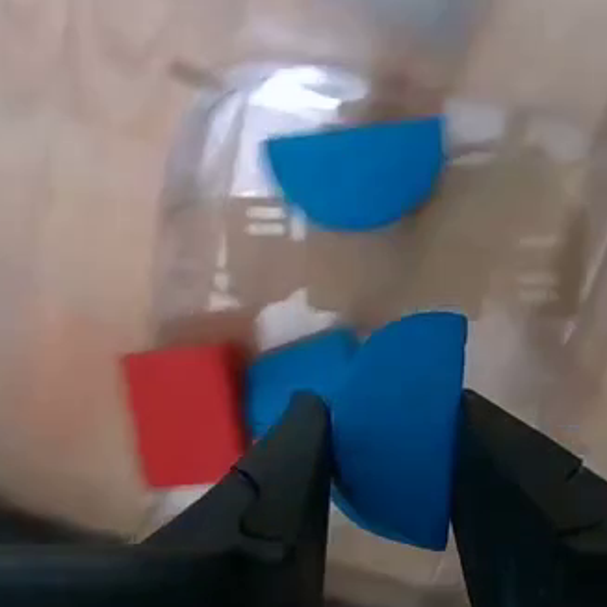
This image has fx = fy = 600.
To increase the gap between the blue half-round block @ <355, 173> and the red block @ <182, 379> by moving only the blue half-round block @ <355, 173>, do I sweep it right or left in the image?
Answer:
right
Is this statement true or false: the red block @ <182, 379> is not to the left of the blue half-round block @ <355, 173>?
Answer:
false
